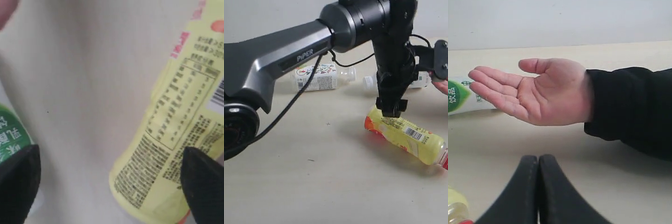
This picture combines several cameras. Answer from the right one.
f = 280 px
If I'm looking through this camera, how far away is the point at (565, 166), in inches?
14.5 in
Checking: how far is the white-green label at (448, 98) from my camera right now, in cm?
40.3 cm
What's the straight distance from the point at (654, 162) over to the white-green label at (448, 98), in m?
0.301 m
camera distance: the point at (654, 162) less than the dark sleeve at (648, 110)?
no
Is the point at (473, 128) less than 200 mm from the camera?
no
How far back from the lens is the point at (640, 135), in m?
0.315 m
